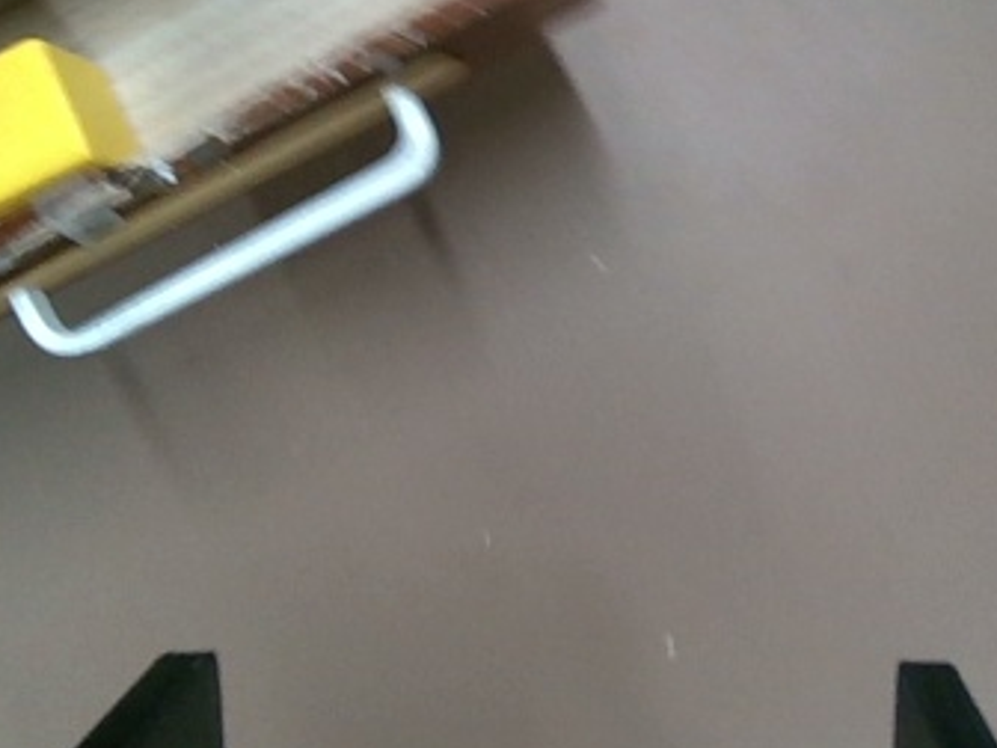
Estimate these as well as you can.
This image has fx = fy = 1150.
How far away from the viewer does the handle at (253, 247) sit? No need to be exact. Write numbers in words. forty-two centimetres
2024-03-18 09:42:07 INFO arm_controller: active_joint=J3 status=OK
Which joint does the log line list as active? The log line lists J3 as the active joint.
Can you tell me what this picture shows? A robot gripper's two dark fingertips are over a plain grayish-brown surface, with a wooden drawer or box that has a silver handle and a yellow block at the upper left.
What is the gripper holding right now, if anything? Nothing, it's empty.
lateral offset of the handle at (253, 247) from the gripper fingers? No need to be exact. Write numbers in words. left thirteen centimetres
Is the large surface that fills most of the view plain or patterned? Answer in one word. Plain
